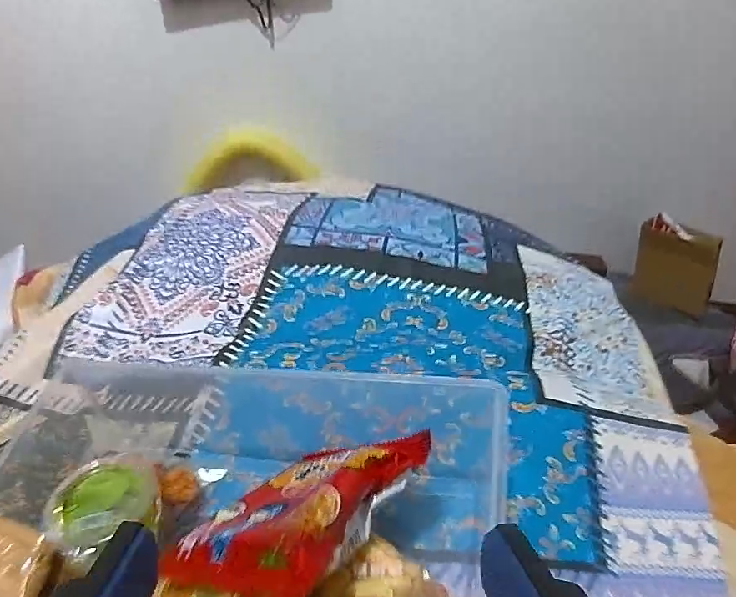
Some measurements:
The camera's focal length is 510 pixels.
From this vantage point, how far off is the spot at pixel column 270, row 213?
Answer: 51.2 cm
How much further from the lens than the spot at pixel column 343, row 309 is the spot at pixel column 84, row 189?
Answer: 90.8 cm
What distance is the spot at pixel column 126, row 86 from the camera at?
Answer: 117.4 cm
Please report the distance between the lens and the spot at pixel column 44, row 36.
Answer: 107.4 cm
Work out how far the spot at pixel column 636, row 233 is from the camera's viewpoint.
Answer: 132.0 cm
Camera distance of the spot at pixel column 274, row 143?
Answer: 125.0 cm
